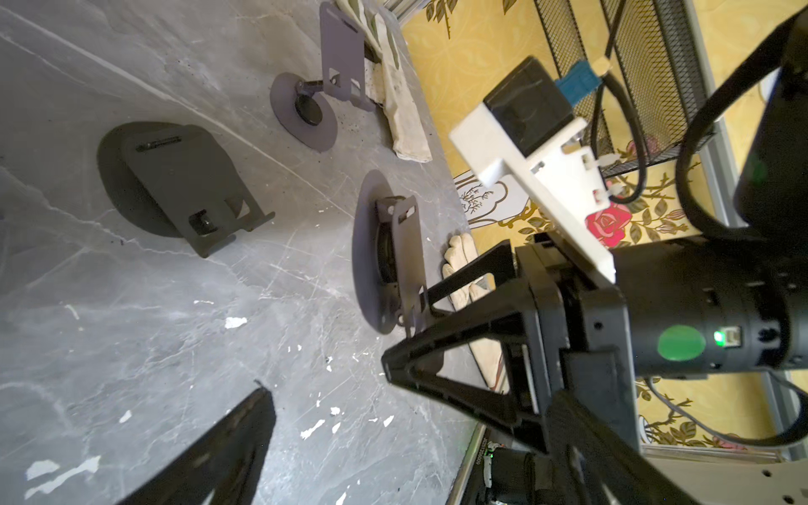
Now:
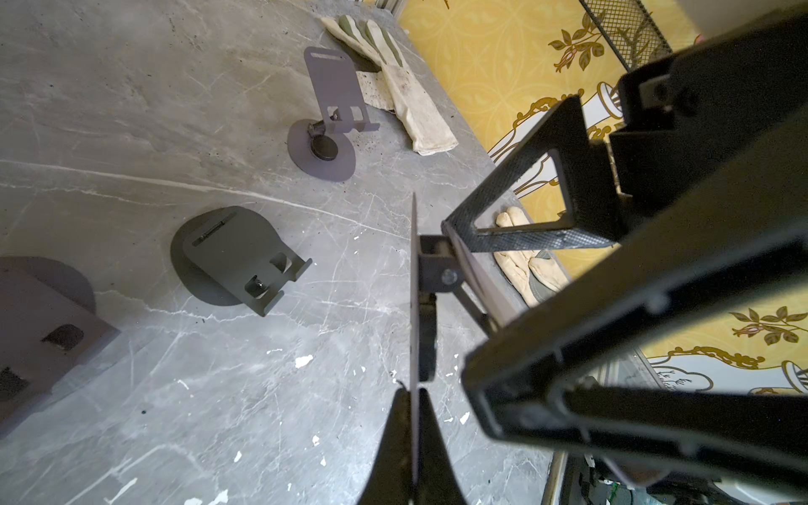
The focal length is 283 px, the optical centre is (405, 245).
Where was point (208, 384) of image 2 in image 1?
[108, 320]
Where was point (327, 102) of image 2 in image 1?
[329, 64]
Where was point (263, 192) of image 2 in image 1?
[232, 128]
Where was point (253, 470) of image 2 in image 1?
[142, 437]
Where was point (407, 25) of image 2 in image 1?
[408, 38]
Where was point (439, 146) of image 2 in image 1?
[415, 155]
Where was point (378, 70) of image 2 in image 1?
[377, 61]
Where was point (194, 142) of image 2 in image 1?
[163, 41]
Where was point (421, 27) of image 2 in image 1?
[420, 45]
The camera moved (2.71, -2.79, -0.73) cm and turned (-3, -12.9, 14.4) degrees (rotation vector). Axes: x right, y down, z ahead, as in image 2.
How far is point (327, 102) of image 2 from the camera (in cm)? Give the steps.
Same point in image 1: (329, 64)
Lens distortion: small, but non-square pixels can throw off triangulation
Depth by eye ≈ 28.0 cm
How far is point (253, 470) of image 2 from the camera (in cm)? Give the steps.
Same point in image 1: (142, 437)
Lens distortion: small, but non-square pixels can throw off triangulation
Depth by eye ≈ 20.3 cm
